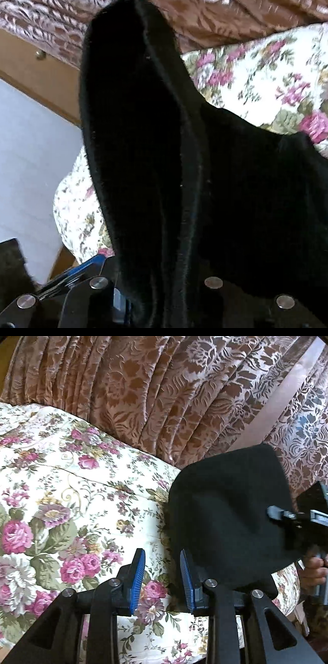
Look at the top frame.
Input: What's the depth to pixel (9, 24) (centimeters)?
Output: 59.0 cm.
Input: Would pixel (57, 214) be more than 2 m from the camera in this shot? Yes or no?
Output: No.
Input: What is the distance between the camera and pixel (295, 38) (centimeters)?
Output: 34.1 cm.
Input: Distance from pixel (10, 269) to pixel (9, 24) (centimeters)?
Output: 79.8 cm.
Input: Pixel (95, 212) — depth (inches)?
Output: 21.8 in.
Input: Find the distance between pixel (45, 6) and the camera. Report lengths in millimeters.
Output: 494 mm.
